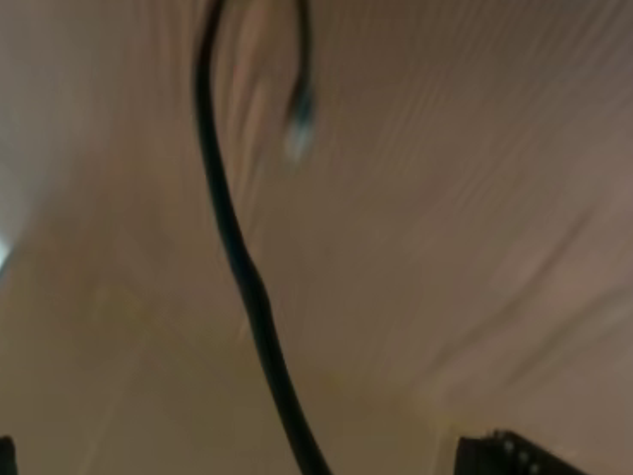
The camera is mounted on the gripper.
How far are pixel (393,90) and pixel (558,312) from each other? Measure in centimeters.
The estimated distance from pixel (558,312) to pixel (393,90) is 21.9 centimeters.
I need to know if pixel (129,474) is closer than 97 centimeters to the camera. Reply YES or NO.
YES
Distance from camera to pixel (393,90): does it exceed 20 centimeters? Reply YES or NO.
YES
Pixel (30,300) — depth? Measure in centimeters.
In this image, the depth of pixel (30,300) is roughly 68.8 centimeters.
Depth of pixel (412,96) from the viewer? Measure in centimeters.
The estimated depth of pixel (412,96) from the camera is 28.0 centimeters.
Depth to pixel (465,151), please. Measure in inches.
Looking through the camera, pixel (465,151) is about 11.8 inches away.
